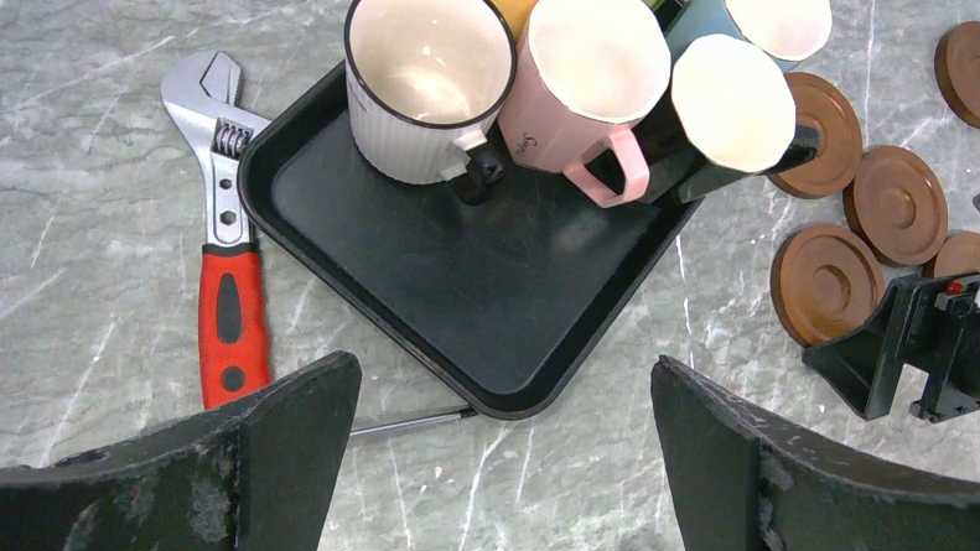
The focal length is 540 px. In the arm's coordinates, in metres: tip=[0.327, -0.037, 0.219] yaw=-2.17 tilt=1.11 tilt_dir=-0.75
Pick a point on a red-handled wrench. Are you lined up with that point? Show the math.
Red-handled wrench: at (221, 126)
Where the gripper would land, going straight down: (423, 388)
Gap right in the picture ≈ -0.130 m
Gap up in the picture ≈ 0.151 m
Picture right, in the arm's axes = (cos(yaw), sin(yaw)) = (cos(-2.17), sin(-2.17)) = (-0.564, -0.826)
Picture up, in the arm's axes = (-sin(yaw), cos(yaw)) = (0.826, -0.564)
Move = gap right × picture right + gap up × picture up = -0.130 × (-0.564, -0.826) + 0.151 × (0.826, -0.564) = (0.198, 0.022) m
Goal = tip + move = (0.327, -0.037) + (0.198, 0.022) = (0.525, -0.015) m
Length of the move = √(0.198² + 0.022²) = 0.199 m
Lined up (within 0.02 m)? 0.199 ≥ 0.02, so no
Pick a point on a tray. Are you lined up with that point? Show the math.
Tray: at (493, 284)
Where the gripper would land, going straight down: (423, 388)
Gap right in the picture ≈ 0.044 m
Gap up in the picture ≈ 0.071 m
Picture right, in the arm's axes = (cos(yaw), sin(yaw)) = (cos(-2.17), sin(-2.17)) = (-0.564, -0.826)
Picture up, in the arm's axes = (-sin(yaw), cos(yaw)) = (0.826, -0.564)
Move = gap right × picture right + gap up × picture up = 0.044 × (-0.564, -0.826) + 0.071 × (0.826, -0.564) = (0.034, -0.076) m
Goal = tip + move = (0.327, -0.037) + (0.034, -0.076) = (0.361, -0.113) m
Length of the move = √(0.034² + (-0.076)²) = 0.083 m
Lined up (within 0.02 m)? 0.083 ≥ 0.02, so no
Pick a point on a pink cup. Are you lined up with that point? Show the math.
Pink cup: at (592, 77)
Where the gripper would land, going straight down: (423, 388)
Gap right in the picture ≈ 0.074 m
Gap up in the picture ≈ 0.169 m
Picture right, in the arm's axes = (cos(yaw), sin(yaw)) = (cos(-2.17), sin(-2.17)) = (-0.564, -0.826)
Picture up, in the arm's axes = (-sin(yaw), cos(yaw)) = (0.826, -0.564)
Move = gap right × picture right + gap up × picture up = 0.074 × (-0.564, -0.826) + 0.169 × (0.826, -0.564) = (0.098, -0.156) m
Goal = tip + move = (0.327, -0.037) + (0.098, -0.156) = (0.425, -0.193) m
Length of the move = √(0.098² + (-0.156)²) = 0.184 m
Lined up (within 0.02 m)? 0.184 ≥ 0.02, so no
